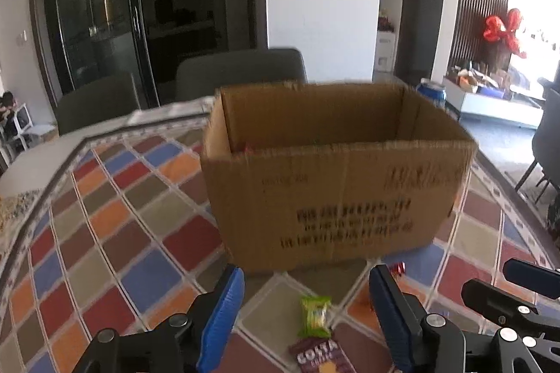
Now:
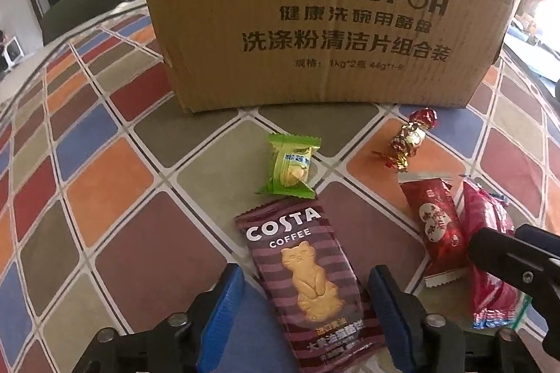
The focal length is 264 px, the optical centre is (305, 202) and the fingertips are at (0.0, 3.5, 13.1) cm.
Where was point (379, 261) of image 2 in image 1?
[371, 366]
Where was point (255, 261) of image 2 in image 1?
out of view
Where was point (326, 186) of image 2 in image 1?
[336, 325]
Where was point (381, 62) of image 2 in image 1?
[367, 240]
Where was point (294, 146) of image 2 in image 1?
[316, 303]
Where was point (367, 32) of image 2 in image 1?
[358, 229]
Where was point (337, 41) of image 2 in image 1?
[339, 236]
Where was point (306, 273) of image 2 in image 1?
out of view
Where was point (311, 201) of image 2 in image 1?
[330, 338]
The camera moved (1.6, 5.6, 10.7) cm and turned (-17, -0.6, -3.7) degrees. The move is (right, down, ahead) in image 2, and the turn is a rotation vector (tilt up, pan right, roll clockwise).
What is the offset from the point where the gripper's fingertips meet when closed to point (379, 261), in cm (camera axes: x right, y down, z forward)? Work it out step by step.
Same point in image 1: (371, 366)
Lens distortion: too large to triangulate
Depth ≈ 12.9 cm
Right of the camera ≈ 3.8 cm
Down from the camera ≈ 3.0 cm
Offset = (right, down, depth) − fingertips = (3.8, 3.0, 12.9) − (0.0, 3.5, 13.1) = (3.8, -0.5, -0.2) cm
Would closing now pinch that exact spot? maybe
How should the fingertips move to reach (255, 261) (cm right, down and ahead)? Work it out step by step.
Same point in image 1: out of view, so can't triangulate
Depth ≈ 12.2 cm
Right of the camera = (x − centre x) × depth / focal length = (255 − 305) × 12.2 / 264 = -2.3 cm
Down from the camera = (y − centre y) × depth / focal length = (261 − 202) × 12.2 / 264 = 2.7 cm
Offset = (right, down, depth) − fingertips = (-2.3, 2.7, 12.2) − (0.0, 3.5, 13.1) = (-2.3, -0.8, -0.9) cm
Would closing now pinch that exact spot? maybe
